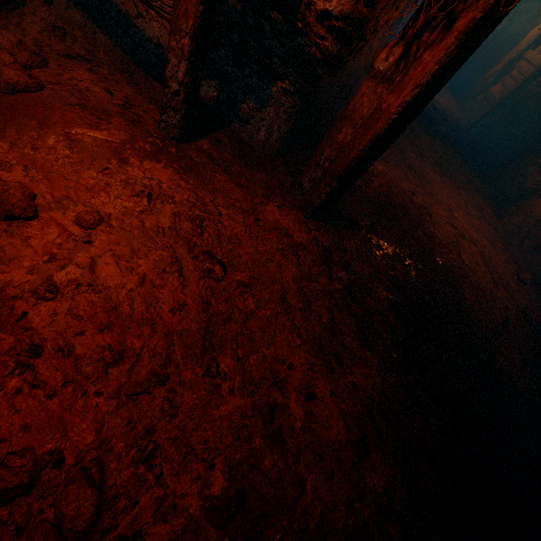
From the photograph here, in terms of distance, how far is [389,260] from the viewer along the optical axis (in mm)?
3455

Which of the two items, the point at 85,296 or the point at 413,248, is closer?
the point at 85,296

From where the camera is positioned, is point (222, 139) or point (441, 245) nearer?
point (222, 139)

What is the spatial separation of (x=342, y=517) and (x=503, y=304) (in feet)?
13.1

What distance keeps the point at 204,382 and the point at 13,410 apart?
0.94m

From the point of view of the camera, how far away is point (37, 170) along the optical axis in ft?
6.05

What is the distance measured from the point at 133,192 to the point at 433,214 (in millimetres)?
4590

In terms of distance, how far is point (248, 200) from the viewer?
2.81 meters

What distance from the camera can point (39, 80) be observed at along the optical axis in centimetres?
213

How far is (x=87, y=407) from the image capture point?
1454mm

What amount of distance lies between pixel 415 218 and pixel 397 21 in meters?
7.94

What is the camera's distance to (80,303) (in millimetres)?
1629

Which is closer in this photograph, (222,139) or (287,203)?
(287,203)

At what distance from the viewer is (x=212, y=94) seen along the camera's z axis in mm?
3268

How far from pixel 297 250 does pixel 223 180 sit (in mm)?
1047

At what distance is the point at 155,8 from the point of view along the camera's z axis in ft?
7.05

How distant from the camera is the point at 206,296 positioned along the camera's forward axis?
2102 millimetres

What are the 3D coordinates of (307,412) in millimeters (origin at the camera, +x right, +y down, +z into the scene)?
(260, 1001, 1912)

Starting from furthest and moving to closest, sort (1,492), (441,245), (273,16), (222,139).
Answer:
(441,245) → (222,139) → (273,16) → (1,492)

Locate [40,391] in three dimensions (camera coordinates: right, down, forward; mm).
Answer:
(-1179, 621, 1385)

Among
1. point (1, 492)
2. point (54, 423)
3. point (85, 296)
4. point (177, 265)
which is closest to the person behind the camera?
point (1, 492)

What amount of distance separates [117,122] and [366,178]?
3147mm

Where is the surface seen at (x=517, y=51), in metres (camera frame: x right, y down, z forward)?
(8.61, -7.61, 9.42)
